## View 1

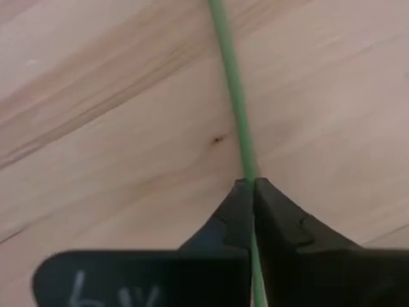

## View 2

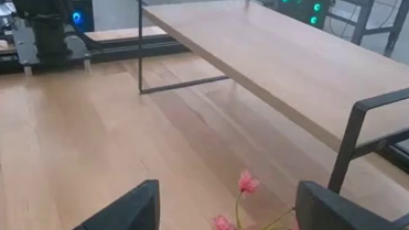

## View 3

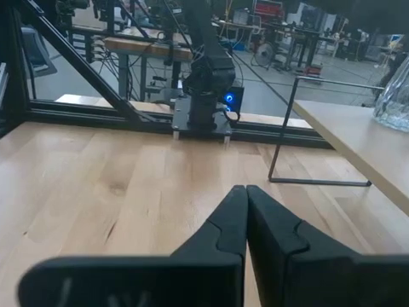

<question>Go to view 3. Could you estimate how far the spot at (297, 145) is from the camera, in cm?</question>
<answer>Its depth is about 62.0 cm.</answer>
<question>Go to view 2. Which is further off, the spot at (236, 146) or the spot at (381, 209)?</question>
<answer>The spot at (236, 146).</answer>
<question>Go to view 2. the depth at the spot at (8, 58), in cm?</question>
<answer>Roughly 65.6 cm.</answer>
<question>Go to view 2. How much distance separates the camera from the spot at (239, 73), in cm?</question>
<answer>36.6 cm or so.</answer>
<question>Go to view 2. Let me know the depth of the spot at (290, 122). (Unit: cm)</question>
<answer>It's about 58.2 cm away.</answer>
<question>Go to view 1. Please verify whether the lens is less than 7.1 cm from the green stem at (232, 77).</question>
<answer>Nope.</answer>
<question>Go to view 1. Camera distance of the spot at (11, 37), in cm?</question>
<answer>It's roughly 10.1 cm from the lens.</answer>
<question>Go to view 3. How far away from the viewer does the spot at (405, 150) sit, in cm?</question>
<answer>It's 28.2 cm away.</answer>
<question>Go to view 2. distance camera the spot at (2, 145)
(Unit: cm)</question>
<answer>That's 46.6 cm.</answer>
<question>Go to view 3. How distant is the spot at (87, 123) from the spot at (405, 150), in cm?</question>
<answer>Around 53.6 cm, point to point.</answer>
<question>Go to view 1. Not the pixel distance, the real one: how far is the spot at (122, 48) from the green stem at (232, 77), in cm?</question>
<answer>Estimated: 4.0 cm.</answer>
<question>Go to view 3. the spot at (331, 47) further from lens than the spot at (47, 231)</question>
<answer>Yep.</answer>
